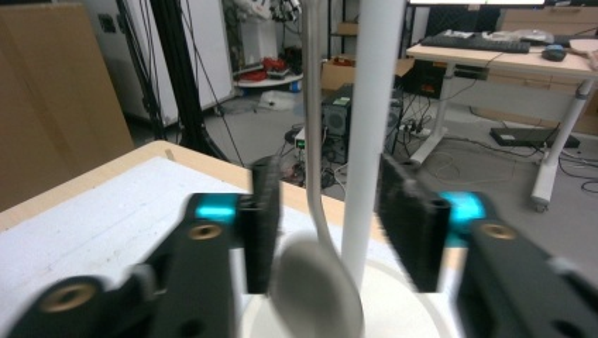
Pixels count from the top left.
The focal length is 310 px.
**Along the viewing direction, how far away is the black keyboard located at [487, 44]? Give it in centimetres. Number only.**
131.2

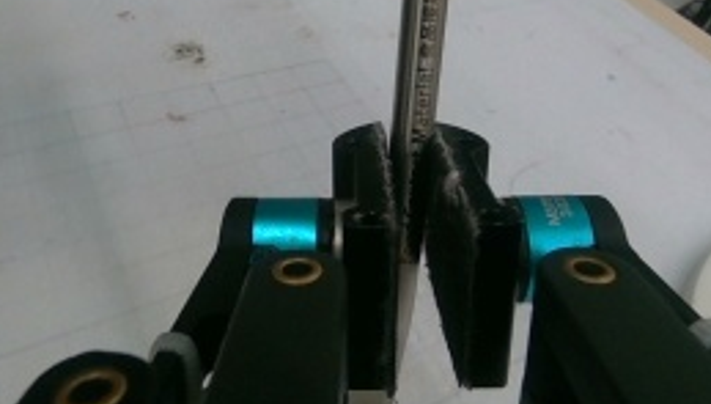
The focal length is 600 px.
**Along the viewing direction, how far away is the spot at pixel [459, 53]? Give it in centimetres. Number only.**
37.3

